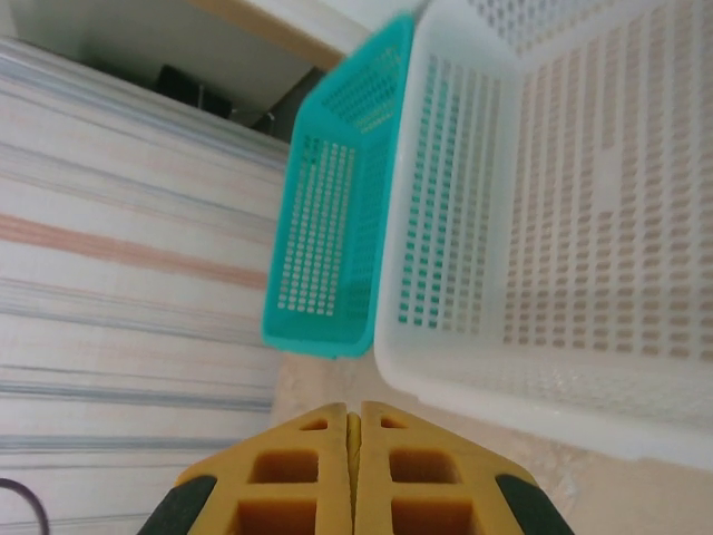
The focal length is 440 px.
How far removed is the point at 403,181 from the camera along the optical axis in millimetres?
381

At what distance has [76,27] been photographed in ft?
9.771

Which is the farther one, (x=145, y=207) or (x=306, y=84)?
(x=306, y=84)

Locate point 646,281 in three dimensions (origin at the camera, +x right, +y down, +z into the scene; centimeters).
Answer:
(19.3, 1.1, 28.7)

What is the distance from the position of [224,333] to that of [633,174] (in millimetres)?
669

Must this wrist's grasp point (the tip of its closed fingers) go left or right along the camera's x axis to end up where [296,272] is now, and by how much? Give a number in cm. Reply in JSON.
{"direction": "left", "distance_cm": 7.9}

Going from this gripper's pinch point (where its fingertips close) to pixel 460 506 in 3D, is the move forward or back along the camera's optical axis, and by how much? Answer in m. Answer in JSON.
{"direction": "back", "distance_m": 0.034}

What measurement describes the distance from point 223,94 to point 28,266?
10.876 feet

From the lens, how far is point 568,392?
0.245 metres

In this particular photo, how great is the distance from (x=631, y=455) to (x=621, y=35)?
315 mm

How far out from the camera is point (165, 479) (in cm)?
71.7

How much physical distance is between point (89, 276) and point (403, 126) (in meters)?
0.561

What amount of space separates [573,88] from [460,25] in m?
0.117

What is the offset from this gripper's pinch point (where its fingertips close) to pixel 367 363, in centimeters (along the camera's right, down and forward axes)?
(1.6, 8.9, 45.1)

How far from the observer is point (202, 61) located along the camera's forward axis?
322.6cm

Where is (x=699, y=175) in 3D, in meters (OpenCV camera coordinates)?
(0.217, -0.056, 0.274)

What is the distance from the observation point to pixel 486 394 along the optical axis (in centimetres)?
25.8

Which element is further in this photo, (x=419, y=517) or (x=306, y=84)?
(x=306, y=84)

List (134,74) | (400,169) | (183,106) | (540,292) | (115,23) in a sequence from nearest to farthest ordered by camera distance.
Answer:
(540,292) → (400,169) → (183,106) → (115,23) → (134,74)

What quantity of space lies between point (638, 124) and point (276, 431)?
0.347 metres

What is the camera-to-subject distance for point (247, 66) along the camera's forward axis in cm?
322.4

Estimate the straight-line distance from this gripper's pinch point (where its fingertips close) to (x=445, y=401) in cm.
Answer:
20.6

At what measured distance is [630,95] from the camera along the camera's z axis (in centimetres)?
32.3

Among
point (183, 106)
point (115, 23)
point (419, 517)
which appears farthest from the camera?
point (115, 23)

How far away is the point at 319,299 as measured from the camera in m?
0.610

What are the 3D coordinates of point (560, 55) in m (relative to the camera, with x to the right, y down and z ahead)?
(0.183, -0.185, 0.384)

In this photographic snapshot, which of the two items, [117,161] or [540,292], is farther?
[117,161]
